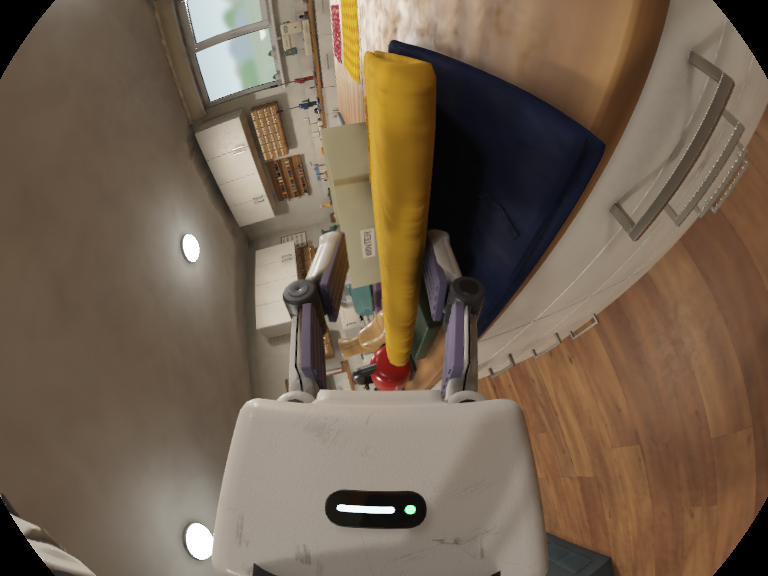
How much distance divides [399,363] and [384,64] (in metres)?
0.212

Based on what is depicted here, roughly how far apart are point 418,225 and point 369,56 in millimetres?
138

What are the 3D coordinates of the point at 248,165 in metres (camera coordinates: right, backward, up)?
(-1.616, -2.622, 1.461)

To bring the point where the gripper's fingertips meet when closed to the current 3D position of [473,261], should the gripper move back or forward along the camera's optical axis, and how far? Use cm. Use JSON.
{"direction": "forward", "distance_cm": 4.1}

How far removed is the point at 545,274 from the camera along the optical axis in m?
0.232

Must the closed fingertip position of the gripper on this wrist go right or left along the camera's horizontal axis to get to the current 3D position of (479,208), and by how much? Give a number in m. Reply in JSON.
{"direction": "right", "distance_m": 0.058}

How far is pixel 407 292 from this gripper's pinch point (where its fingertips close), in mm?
19

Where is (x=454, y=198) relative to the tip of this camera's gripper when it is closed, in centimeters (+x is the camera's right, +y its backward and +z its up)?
(5.0, -4.2, 5.2)

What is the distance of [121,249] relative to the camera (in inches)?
44.01

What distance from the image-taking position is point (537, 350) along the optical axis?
3.005 feet

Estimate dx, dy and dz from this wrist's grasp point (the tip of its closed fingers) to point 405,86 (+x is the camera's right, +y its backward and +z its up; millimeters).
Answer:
(6, 76, 45)

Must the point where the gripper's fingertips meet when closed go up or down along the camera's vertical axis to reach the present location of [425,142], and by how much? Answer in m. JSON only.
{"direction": "up", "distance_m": 0.035}

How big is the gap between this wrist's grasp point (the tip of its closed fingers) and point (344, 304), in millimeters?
891

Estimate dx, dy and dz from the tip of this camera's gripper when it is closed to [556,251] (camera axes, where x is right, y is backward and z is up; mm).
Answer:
(151, -60, 19)

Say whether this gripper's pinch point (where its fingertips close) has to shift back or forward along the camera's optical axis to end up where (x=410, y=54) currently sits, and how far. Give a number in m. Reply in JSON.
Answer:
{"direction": "forward", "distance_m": 0.024}

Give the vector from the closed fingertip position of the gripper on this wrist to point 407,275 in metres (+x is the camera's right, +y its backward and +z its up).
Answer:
(0.011, 0.010, -0.007)

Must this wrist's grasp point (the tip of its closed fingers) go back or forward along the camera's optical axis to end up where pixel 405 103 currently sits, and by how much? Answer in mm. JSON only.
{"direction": "back", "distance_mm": 71}

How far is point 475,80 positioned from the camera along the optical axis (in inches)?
4.24

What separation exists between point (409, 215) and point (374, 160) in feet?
0.227

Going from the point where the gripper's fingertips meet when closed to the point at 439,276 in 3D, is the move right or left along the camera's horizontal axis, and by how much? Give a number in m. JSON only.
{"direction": "right", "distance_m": 0.023}
